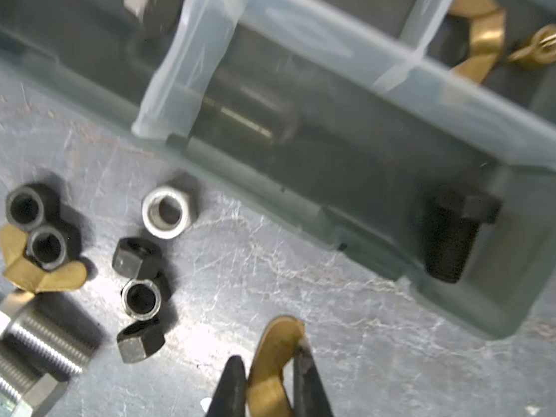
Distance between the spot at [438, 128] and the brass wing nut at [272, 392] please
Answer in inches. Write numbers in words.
Five inches.
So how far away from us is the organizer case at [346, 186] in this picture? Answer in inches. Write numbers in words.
Seven inches.
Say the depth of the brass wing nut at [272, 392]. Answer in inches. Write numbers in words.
Three inches.
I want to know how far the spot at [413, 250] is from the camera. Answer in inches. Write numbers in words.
Seven inches.
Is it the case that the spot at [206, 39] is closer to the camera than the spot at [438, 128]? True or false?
True.
